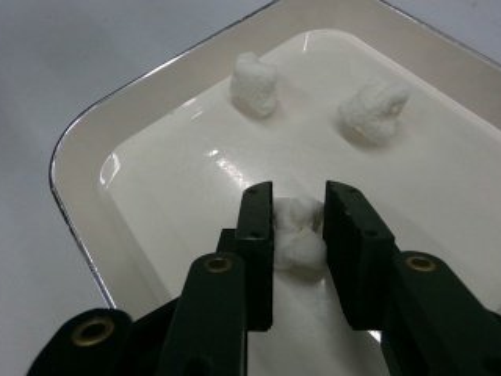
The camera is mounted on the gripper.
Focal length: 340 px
the marshmallow seen at 255,74, width
Answer: 2.0 centimeters.
how far away is the marshmallow seen at 255,74 from the camera in this shot
(a) 7.3 centimeters (b) 4.2 centimeters (c) 12.6 centimeters
Answer: c
Where along the depth axis is the shallow white rectangular tray, counting from the camera?
(a) 50.8 centimeters (b) 19.1 centimeters (c) 11.7 centimeters (d) 31.1 centimeters
Answer: c
